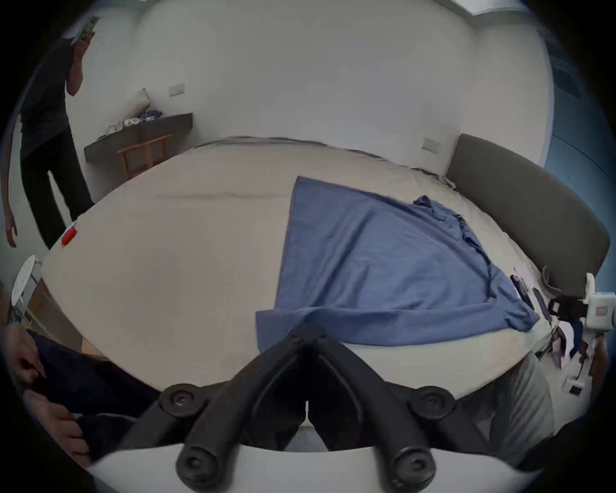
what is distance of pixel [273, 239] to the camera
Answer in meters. approx. 0.318 meters
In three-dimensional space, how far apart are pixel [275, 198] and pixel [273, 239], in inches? approx. 6.3 inches
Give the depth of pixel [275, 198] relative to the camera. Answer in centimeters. approx. 43.5 centimeters
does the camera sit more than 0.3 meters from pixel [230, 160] yes
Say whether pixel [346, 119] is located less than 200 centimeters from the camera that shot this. yes
